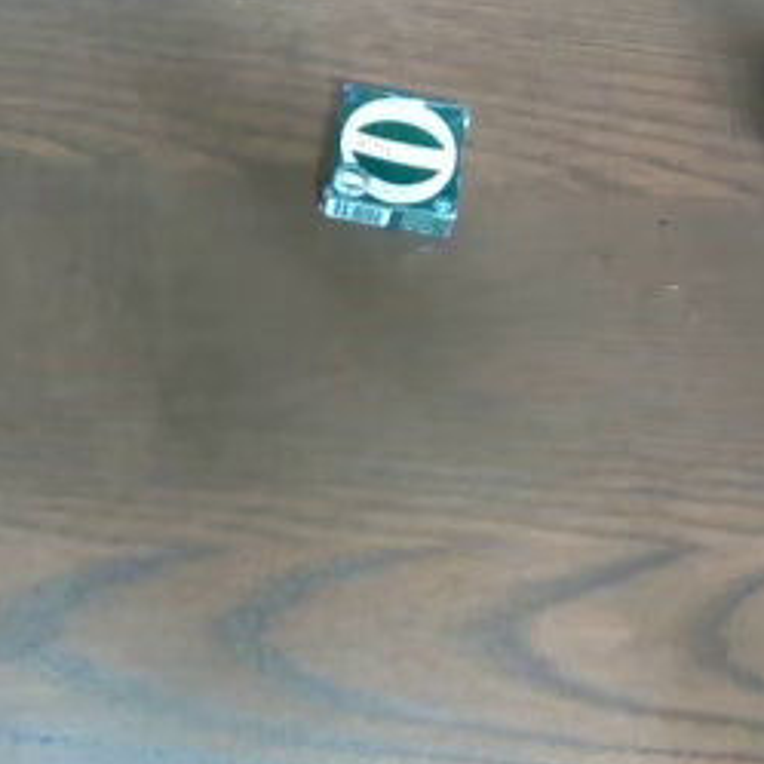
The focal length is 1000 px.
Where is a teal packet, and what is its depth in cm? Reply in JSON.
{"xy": [391, 191], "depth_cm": 47.5}
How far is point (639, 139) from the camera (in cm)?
53.1
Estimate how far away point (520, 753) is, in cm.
42.1
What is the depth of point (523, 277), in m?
0.496
